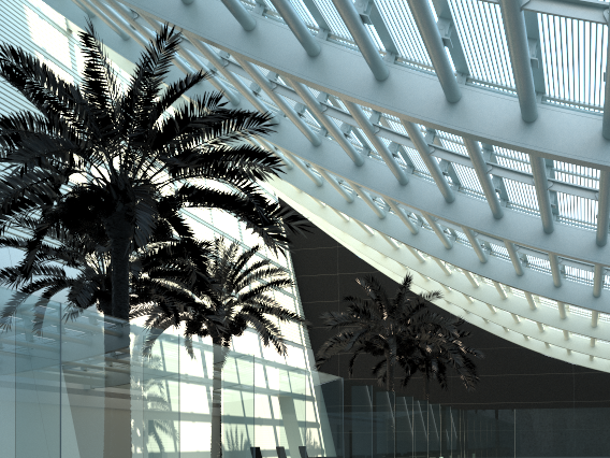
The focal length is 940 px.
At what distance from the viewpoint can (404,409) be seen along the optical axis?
87.5ft

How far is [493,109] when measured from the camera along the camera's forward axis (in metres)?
11.6

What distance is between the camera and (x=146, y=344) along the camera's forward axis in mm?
11235

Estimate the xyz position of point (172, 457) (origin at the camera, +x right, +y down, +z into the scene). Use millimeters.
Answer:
(-1686, 2860, 11596)

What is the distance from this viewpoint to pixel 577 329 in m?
28.2

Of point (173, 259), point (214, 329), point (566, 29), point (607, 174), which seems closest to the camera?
point (566, 29)

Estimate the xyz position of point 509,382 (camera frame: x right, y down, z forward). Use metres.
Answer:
(9.07, 6.69, 40.75)

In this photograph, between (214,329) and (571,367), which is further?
(571,367)

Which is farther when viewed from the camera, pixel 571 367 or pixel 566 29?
pixel 571 367

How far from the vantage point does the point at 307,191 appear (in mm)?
25186

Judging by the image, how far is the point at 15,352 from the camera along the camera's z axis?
8.66 metres

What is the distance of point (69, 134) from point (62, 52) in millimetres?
15772

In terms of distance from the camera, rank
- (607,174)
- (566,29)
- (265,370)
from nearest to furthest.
(566,29)
(607,174)
(265,370)

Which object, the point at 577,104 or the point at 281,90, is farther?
the point at 281,90

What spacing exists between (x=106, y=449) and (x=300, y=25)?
5.40 m

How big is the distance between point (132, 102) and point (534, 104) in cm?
531

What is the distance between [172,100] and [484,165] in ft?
15.3

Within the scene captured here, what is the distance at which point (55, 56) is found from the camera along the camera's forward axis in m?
26.9

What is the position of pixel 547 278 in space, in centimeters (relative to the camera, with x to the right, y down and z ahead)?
(592, 121, 2289)

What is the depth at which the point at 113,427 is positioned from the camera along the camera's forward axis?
1024 cm

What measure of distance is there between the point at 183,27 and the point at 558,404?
31405 millimetres

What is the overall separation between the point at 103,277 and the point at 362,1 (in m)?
9.48

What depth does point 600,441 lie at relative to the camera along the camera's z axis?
37.9 metres
